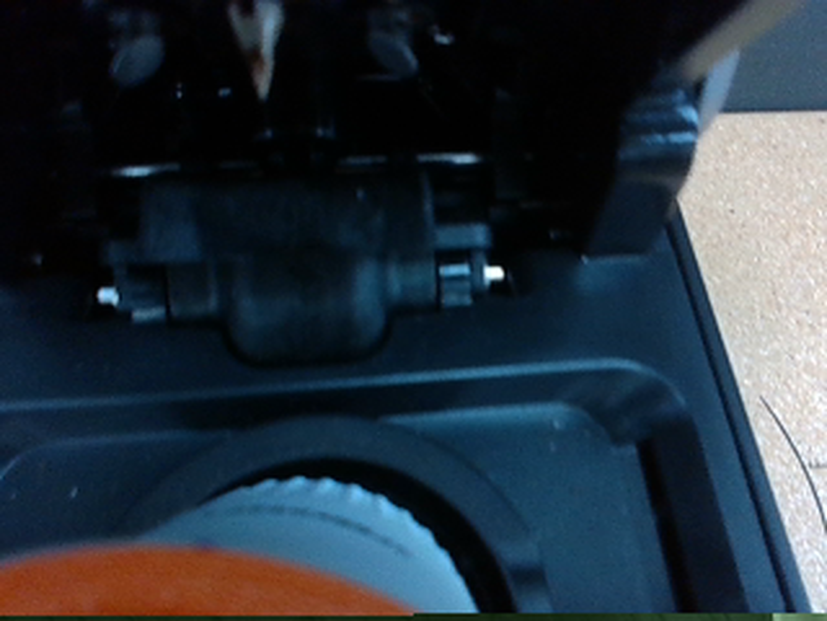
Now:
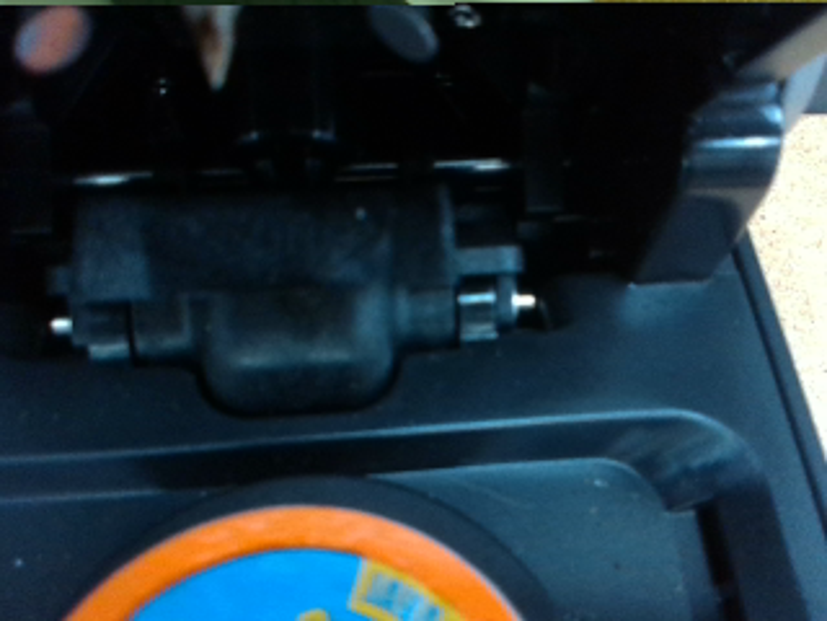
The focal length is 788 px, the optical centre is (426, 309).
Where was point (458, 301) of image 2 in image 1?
[439, 272]
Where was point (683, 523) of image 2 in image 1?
[626, 455]
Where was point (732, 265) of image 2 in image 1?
[667, 242]
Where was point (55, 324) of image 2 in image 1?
[100, 295]
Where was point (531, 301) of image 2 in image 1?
[499, 273]
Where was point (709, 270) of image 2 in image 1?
[646, 245]
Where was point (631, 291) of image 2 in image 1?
[584, 264]
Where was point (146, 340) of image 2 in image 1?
[179, 305]
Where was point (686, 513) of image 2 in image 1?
[628, 447]
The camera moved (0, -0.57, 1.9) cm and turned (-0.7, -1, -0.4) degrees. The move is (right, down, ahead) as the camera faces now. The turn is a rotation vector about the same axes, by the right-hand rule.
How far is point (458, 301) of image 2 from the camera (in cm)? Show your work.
Same point in image 1: (439, 272)
Lens distortion: small
Corrected for the turn = (439, 272) rotated by (0.7, 1, 0.4) degrees = (453, 262)
Disparity in y = 262 − 301 = -39 px
Pixels from centre = 262 − 309 = -47 px
Depth = (focal length × move down − pixels from centre × move ahead) / disparity = (788 × (-0.57) − (-47) × 1.9) / (-39) = (-449.16 − (-89.3)) / (-39) = -359.86 / (-39) = 9.2 cm
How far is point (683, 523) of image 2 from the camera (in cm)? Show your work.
Same point in image 1: (626, 455)
Lens distortion: small
Corrected for the turn = (626, 455) rotated by (0.7, 1, 0.4) degrees = (639, 447)
Disparity in y = 447 − 523 = -76 px
Pixels from centre = 447 − 309 = 138 px
Depth = (focal length × move down − pixels from centre × move ahead) / disparity = (788 × (-0.57) − 138 × 1.9) / (-76) = (-449.16 − 262.2) / (-76) = -711.36 / (-76) = 9.4 cm
